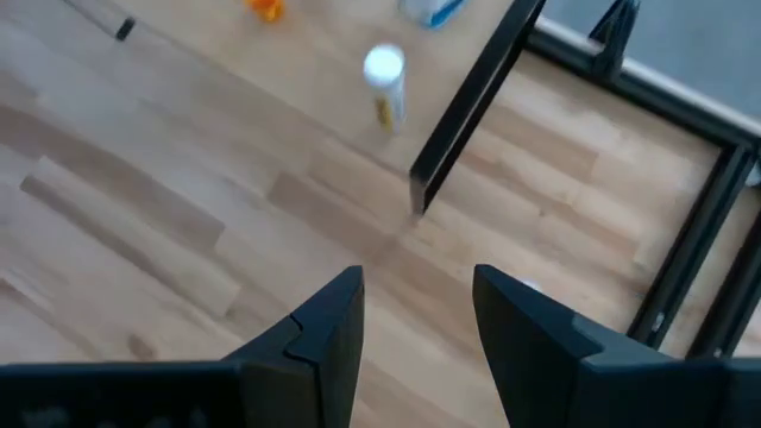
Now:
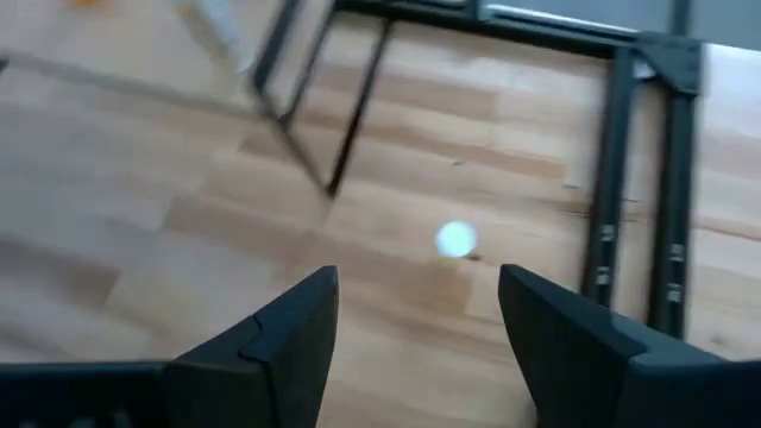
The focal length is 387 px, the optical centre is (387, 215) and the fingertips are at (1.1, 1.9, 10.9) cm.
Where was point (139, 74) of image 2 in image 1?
[306, 106]
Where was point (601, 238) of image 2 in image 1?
[651, 324]
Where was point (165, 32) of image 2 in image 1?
[336, 72]
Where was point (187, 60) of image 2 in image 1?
[349, 105]
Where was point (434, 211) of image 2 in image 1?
[507, 252]
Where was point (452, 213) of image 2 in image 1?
[523, 258]
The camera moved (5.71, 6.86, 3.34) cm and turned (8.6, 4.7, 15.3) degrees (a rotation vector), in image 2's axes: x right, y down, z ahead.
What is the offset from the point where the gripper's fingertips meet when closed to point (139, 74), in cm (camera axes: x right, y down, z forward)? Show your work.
Match in image 1: (306, 106)
Lens distortion: small
Corrected for the turn = (306, 106) rotated by (-8.6, -4.7, -15.3) degrees = (257, 193)
Shift in y = 193 - 74 = 119 px
Pixels from centre = 193 - 215 = -22 px
Depth = (focal length × move down - pixels from centre × move ahead) / shift = (387 × 6.86 - (-22) × 3.34) / 119 = (2654.82 - (-73.48)) / 119 = 2728.3 / 119 = 22.9 cm
Right of the camera ≈ -14.9 cm
Down from the camera ≈ -8.5 cm
From the fingertips = (right, down, depth) - fingertips = (-14.9, -8.5, 22.9) - (1.1, 1.9, 10.9) = (-16.0, -10.4, 12.0) cm
Between the fingers? no
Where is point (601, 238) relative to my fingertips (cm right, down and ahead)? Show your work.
Match in image 1: (651, 324)
Lens distortion: small
Corrected for the turn = (651, 324) rotated by (-8.6, -4.7, -15.3) degrees = (643, 311)
Shift in y = 311 - 238 = 73 px
Pixels from centre = 311 - 215 = 96 px
Depth = (focal length × move down - pixels from centre × move ahead) / shift = (387 × 6.86 - 96 × 3.34) / 73 = (2654.82 - 320.64) / 73 = 2334.18 / 73 = 32.0 cm
Right of the camera = (x - centre x) × depth / focal length = (601 - 387) × 32.0 / 387 = 17.7 cm
Down from the camera = (y - centre y) × depth / focal length = (238 - 215) × 32.0 / 387 = 1.9 cm
From the fingertips = (right, down, depth) - fingertips = (17.7, 1.9, 32.0) - (1.1, 1.9, 10.9) = (16.6, 0.0, 21.1) cm
Between the fingers? no
